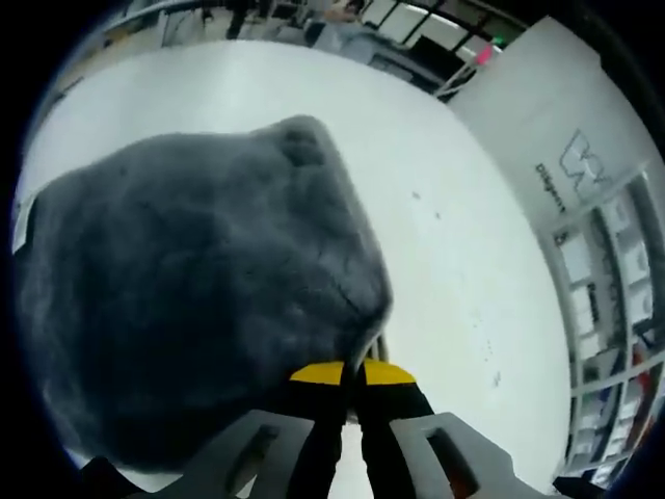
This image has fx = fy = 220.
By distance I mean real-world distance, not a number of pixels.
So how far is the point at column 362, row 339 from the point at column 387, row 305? Around 2.3 cm.
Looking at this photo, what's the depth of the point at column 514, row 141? Around 149.7 cm.
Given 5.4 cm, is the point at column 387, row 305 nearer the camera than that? Nope.
